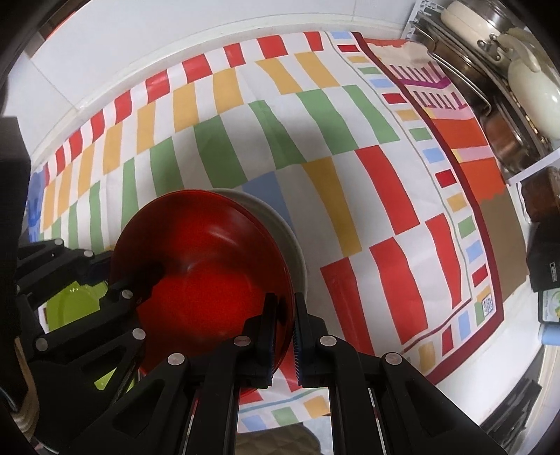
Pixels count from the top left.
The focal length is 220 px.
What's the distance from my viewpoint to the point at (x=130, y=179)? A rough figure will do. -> about 23 centimeters
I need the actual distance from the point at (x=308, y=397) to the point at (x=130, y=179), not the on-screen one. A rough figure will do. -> about 34 centimeters
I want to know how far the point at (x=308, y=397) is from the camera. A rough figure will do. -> about 18 centimeters
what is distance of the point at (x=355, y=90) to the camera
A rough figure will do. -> about 25 centimeters
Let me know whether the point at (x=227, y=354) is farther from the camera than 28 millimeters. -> yes
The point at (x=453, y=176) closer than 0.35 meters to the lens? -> yes
